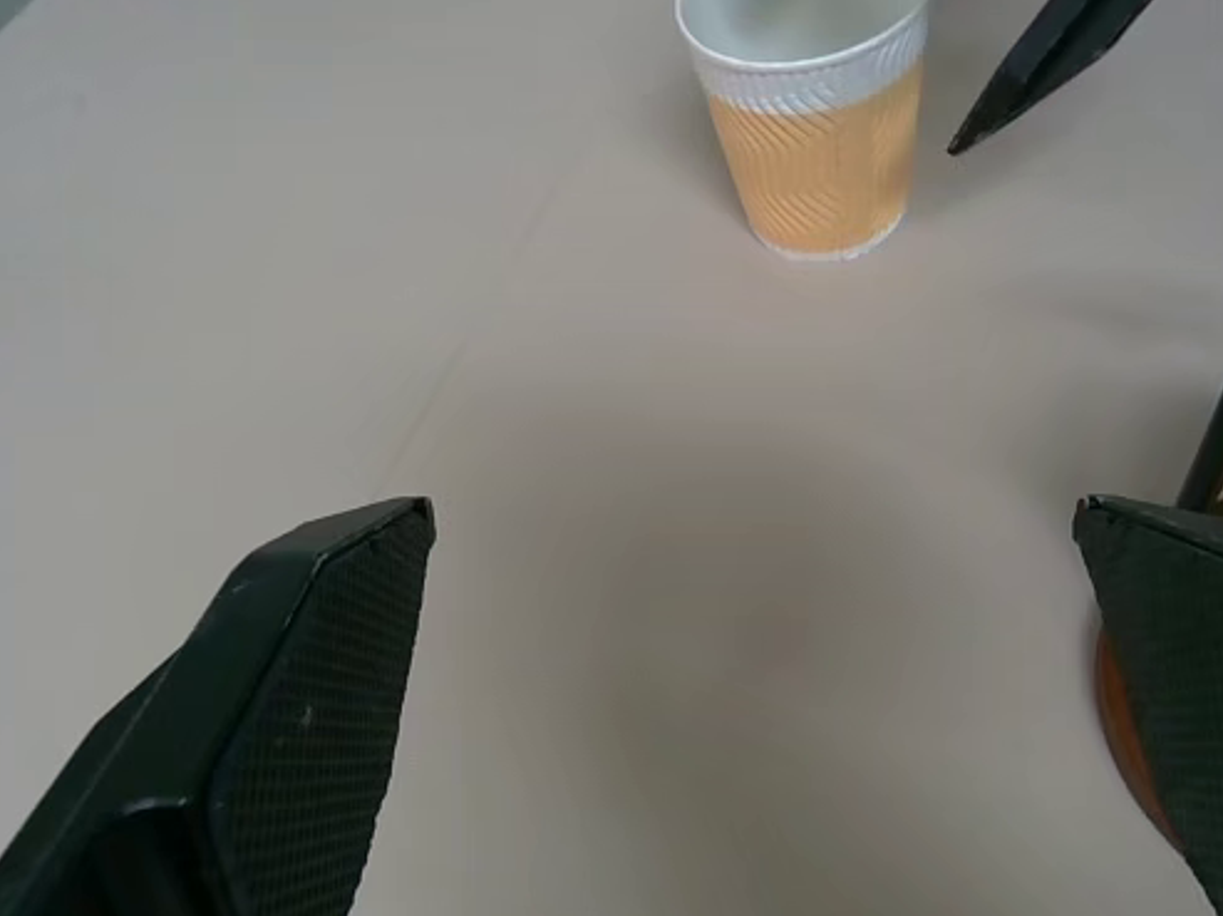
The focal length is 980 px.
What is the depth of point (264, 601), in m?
0.07
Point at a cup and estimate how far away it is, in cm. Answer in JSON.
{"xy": [807, 115], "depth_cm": 27.0}
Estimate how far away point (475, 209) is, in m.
0.38
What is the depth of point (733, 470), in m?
0.29
